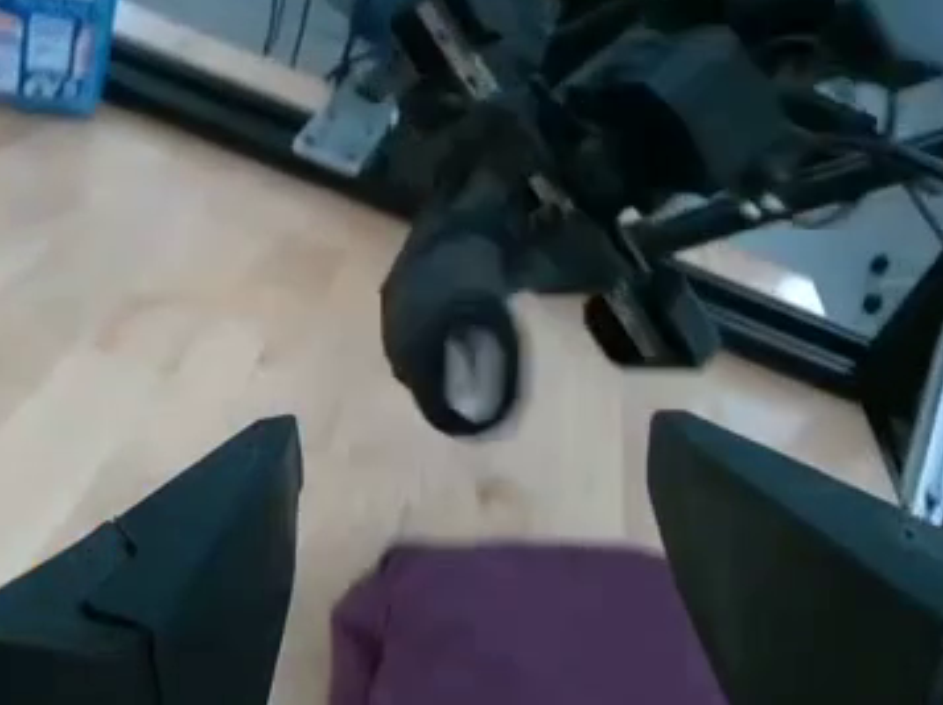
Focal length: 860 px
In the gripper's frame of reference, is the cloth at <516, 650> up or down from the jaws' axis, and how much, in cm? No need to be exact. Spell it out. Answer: Fourteen centimetres down.
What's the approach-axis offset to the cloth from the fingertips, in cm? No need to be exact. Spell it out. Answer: Twelve centimetres.
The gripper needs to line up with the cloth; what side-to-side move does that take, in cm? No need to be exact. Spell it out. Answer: Three centimetres right.
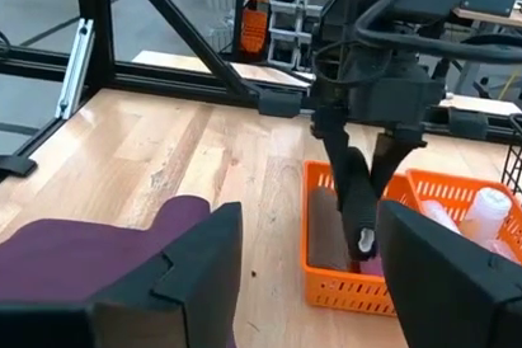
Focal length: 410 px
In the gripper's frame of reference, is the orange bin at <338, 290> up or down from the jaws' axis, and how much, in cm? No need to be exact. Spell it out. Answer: Sixteen centimetres down.
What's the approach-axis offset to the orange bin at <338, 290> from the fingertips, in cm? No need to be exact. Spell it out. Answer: Seventeen centimetres.
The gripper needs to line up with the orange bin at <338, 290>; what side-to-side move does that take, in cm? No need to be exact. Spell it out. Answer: Four centimetres right.
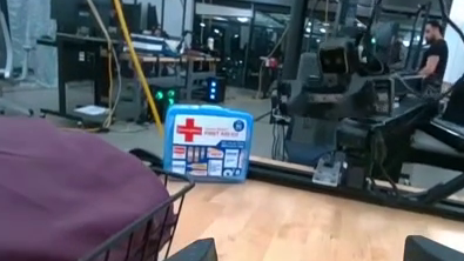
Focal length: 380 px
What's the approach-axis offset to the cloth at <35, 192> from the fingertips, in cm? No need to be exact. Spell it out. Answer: Sixteen centimetres.
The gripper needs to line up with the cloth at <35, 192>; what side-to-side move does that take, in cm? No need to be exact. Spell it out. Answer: Nineteen centimetres left.
